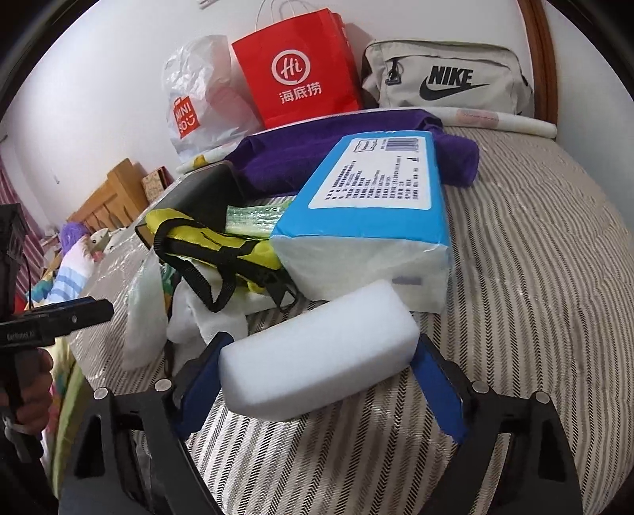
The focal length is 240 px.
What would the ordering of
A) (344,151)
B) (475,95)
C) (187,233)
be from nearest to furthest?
(187,233), (344,151), (475,95)

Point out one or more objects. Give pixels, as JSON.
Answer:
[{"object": "striped bedcover", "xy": [535, 277]}]

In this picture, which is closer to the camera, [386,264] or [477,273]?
[386,264]

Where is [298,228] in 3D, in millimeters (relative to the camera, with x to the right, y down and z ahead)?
(-12, -21, 120)

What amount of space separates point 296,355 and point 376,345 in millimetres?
30

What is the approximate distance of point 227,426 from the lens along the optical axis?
0.115 meters

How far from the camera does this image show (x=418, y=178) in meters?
0.124

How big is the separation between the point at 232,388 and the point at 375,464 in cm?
7.6

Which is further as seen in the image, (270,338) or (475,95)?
(475,95)

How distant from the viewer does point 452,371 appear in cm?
7.5

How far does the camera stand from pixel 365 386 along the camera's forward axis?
107 mm

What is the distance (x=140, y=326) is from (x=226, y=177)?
187 mm

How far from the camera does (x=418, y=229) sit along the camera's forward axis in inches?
3.85

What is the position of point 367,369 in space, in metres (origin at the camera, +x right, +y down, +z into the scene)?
(0.018, 0.039, 0.089)

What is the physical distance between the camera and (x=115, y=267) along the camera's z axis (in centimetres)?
31.3

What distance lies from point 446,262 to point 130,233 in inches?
21.97

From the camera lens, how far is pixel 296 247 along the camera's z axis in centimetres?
12.2

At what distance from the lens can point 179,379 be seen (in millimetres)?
70
